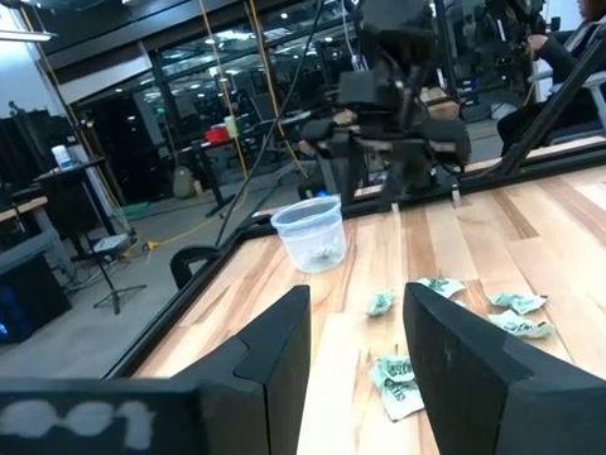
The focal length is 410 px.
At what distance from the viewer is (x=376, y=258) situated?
0.58 metres

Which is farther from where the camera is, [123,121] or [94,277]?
[123,121]

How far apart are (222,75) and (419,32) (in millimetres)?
4478

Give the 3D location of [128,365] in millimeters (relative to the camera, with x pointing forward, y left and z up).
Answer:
(487, 205, -162)

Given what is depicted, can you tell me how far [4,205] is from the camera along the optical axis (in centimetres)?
323.6

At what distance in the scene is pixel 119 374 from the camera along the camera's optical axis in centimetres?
47.3

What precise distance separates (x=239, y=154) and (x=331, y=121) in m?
4.04

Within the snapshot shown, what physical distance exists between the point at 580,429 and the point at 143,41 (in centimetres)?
531.0

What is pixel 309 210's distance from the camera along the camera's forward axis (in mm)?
639

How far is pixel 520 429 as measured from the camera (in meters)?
0.05

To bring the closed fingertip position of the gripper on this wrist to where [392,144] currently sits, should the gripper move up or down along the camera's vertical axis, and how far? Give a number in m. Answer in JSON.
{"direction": "up", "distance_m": 0.109}

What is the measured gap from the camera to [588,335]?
0.32 metres

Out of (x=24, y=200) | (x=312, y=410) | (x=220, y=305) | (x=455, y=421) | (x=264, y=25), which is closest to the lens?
(x=455, y=421)

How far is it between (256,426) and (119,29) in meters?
5.42

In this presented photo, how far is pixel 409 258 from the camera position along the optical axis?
0.55 m

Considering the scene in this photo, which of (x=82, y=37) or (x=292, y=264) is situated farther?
(x=82, y=37)

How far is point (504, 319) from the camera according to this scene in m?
0.37

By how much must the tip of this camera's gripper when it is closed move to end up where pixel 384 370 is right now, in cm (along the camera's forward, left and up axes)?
(24.0, -5.5, -10.4)

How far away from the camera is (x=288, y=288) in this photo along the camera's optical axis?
1.889 feet

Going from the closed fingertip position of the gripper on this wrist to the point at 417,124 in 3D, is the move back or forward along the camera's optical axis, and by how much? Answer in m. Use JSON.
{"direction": "forward", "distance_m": 0.331}

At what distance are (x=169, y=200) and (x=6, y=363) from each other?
8.803 feet

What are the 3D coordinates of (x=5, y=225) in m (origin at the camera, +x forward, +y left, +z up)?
(3.362, 2.371, 0.015)

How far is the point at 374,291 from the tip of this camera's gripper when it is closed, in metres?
0.40

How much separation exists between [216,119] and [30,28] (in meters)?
2.08

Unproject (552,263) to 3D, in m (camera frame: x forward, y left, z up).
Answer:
(0.433, -0.275, -0.040)

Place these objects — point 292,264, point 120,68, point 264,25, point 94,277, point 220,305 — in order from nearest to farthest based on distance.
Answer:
point 220,305 < point 292,264 < point 94,277 < point 264,25 < point 120,68

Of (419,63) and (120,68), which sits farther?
(120,68)
